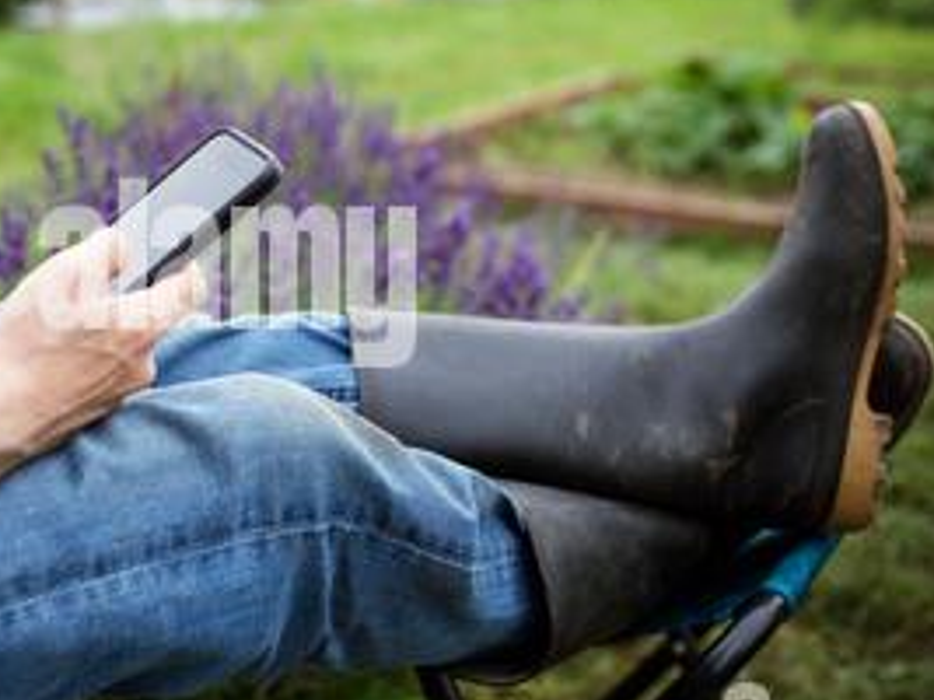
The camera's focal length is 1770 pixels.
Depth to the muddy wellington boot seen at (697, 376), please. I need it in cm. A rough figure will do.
119cm.

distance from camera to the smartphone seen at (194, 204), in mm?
1144mm.

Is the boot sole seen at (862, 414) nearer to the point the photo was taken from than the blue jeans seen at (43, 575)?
Nope.

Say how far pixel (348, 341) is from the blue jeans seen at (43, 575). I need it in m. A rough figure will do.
0.35m.

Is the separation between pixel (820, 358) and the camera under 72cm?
Nope.

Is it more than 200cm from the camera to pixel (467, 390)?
Nope.

